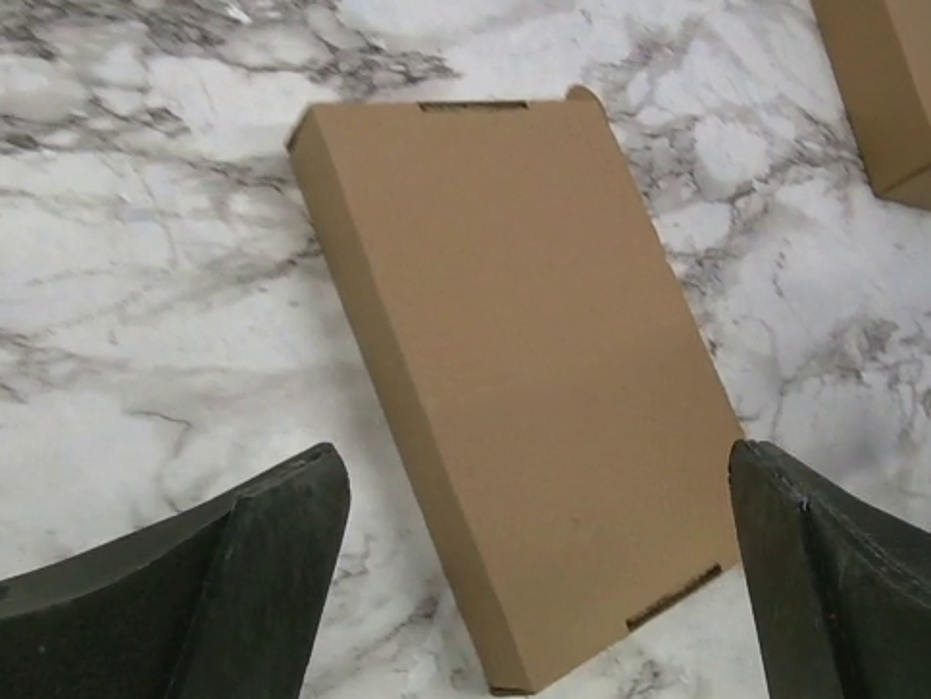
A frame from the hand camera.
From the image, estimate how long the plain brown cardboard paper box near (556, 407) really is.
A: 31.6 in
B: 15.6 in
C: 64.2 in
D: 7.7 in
D: 7.7 in

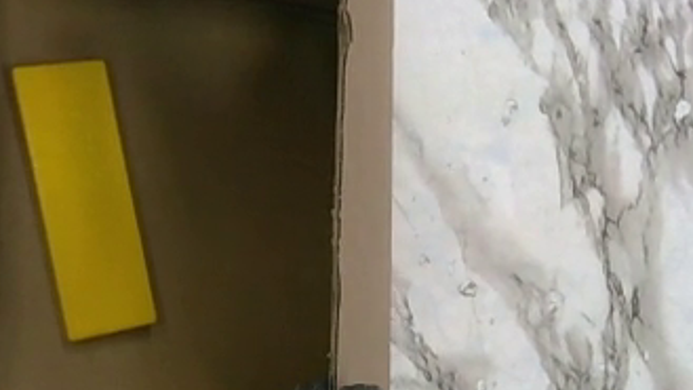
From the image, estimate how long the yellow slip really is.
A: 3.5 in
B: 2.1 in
A: 3.5 in

